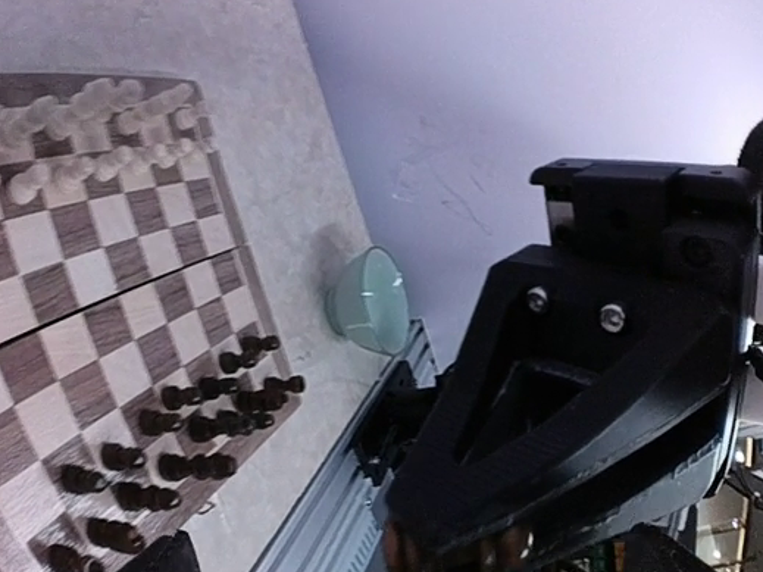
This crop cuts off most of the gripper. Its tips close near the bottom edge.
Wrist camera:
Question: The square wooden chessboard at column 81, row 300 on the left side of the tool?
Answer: yep

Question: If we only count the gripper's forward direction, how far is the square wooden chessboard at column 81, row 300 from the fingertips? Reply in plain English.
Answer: The square wooden chessboard at column 81, row 300 lies ahead of the gripper tips, along the gripper axis, by 0.164 metres.

